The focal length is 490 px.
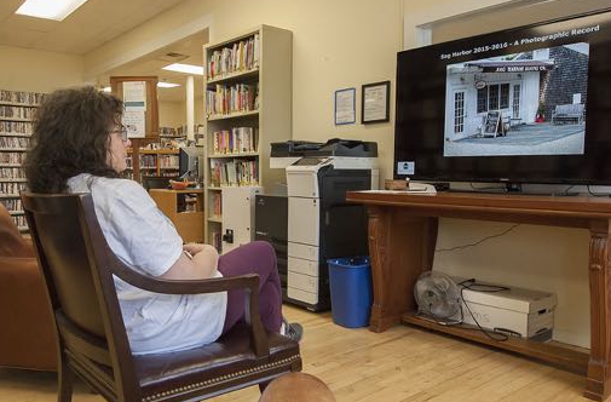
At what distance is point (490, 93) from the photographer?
2.86 metres

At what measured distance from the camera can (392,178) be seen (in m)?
3.53

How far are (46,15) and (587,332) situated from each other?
6427mm

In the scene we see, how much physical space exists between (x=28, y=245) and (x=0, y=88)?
6.02m

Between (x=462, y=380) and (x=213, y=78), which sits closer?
(x=462, y=380)

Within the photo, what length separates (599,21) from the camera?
8.17 ft

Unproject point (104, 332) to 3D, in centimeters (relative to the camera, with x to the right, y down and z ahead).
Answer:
(-52, 34, 121)

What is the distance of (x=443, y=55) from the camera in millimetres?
3038

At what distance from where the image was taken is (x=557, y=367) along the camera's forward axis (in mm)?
2569

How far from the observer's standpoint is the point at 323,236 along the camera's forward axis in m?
3.28

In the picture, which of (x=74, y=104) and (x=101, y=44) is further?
(x=101, y=44)

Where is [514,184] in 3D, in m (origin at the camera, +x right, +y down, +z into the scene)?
(1.13, -0.09, 2.89)

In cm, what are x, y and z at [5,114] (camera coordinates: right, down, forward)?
(-463, -134, 706)

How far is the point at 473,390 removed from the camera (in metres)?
2.26

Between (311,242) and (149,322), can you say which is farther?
(311,242)

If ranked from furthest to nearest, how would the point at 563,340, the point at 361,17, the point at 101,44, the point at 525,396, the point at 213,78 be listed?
1. the point at 101,44
2. the point at 213,78
3. the point at 361,17
4. the point at 563,340
5. the point at 525,396

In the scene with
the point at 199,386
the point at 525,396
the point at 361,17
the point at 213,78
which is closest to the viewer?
the point at 199,386

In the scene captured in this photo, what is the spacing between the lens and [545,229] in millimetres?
2960

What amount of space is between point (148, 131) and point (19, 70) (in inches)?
187

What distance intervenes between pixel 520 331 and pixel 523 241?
0.56 metres

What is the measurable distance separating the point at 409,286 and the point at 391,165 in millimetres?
880

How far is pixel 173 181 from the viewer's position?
5.39 m

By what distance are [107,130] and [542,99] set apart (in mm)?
2199
